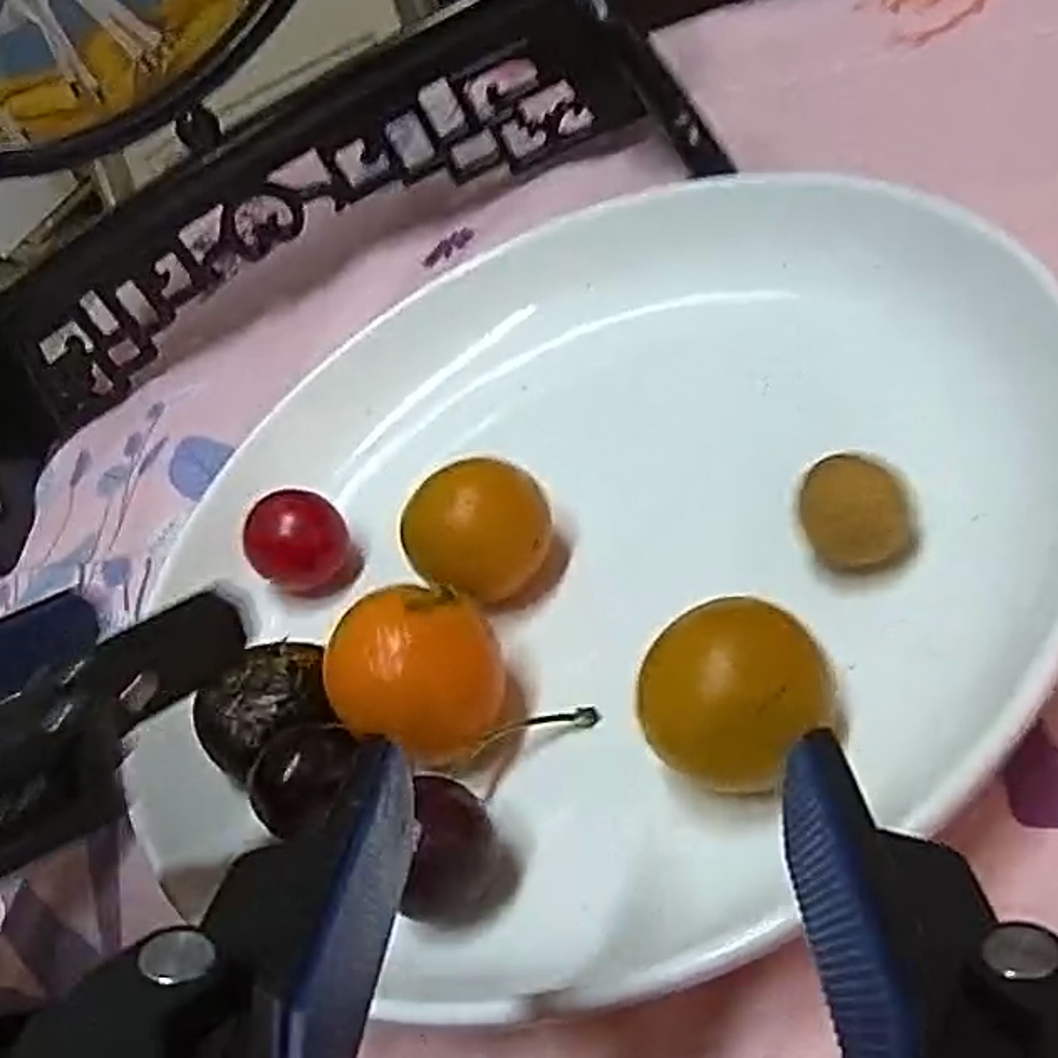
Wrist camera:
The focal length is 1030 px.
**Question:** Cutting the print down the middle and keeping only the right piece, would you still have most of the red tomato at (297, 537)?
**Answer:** No

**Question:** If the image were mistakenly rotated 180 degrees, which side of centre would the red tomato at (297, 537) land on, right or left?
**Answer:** Right

